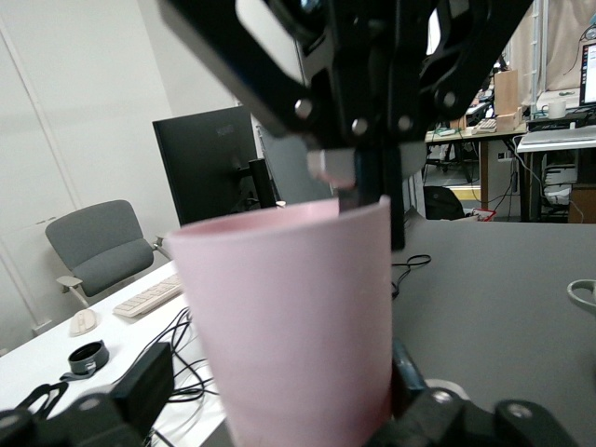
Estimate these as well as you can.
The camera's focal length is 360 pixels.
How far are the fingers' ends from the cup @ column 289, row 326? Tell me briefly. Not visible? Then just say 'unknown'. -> The fingertips are 77 millimetres from the cup @ column 289, row 326.
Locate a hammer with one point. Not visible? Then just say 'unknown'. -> unknown
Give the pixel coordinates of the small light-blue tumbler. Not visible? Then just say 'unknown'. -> unknown
